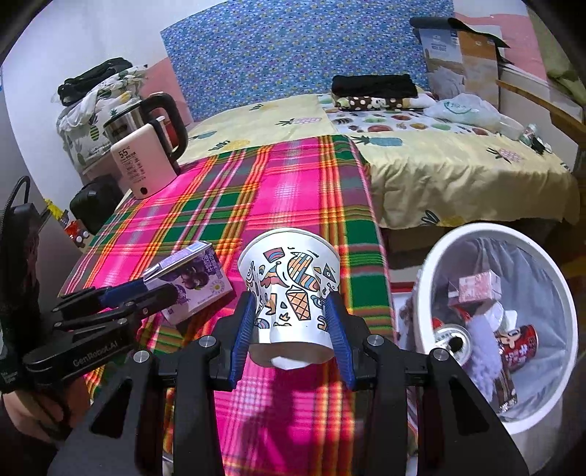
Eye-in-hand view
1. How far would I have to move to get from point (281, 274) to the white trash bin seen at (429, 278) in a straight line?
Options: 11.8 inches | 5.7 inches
5.7 inches
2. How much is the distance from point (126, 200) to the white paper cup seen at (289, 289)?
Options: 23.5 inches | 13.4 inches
23.5 inches
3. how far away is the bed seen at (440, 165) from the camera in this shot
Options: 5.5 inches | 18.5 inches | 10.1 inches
18.5 inches
